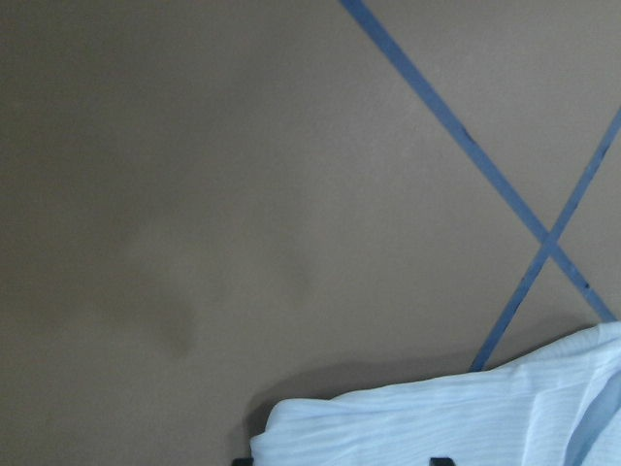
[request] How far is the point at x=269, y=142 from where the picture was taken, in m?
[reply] That's 0.201 meters.
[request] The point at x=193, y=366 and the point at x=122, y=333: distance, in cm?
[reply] Estimated: 3.3 centimeters.
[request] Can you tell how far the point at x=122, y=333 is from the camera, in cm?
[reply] The camera is 18.0 centimeters from the point at x=122, y=333.
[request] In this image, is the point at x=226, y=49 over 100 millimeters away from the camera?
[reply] yes
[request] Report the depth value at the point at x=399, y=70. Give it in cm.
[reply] Estimated at 22.8 centimeters.
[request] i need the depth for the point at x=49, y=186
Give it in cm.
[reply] 16.6 centimeters or so.
